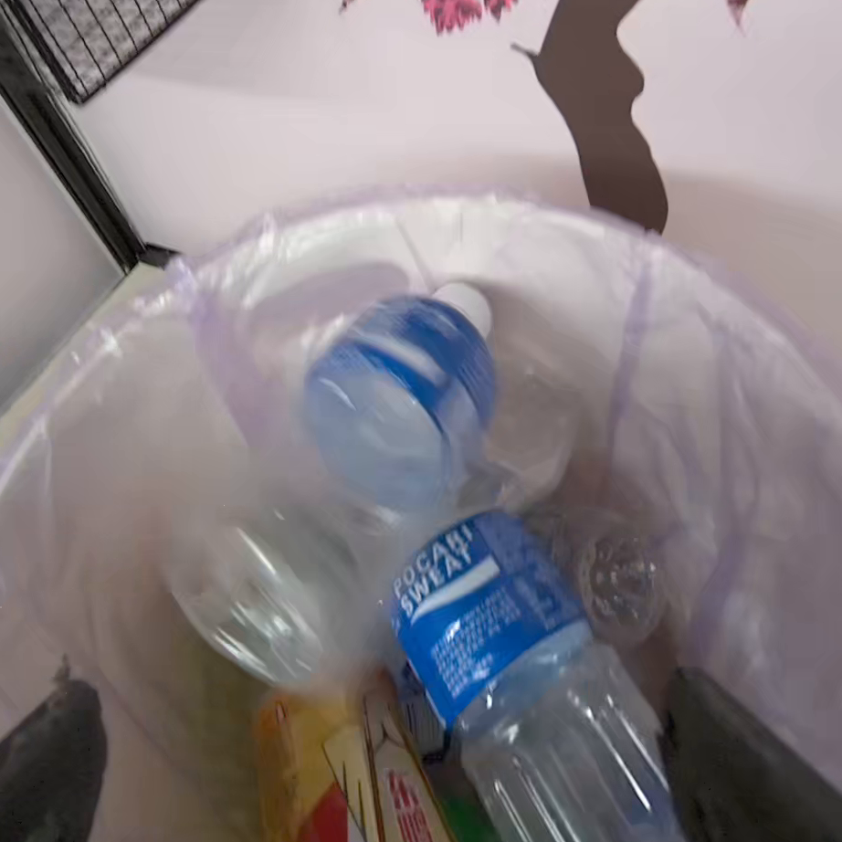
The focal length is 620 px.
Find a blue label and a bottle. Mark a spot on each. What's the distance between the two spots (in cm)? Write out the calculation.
Blue label: pixel (481, 595), depth ≈ 20.6 cm
Bottle: pixel (542, 706), depth ≈ 18.7 cm
Difference across the image ≈ 2.9 cm
Depth difference = 20.6 - 18.7 = 1.9 cm
Total distance = √(difference across the image² + depth difference²) = √(2.9² + 1.9²) = 3.5 cm
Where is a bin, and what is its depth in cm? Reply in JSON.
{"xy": [828, 611], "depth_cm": 16.3}
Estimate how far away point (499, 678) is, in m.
0.19
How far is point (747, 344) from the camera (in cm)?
18.0
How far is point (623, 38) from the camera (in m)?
0.35
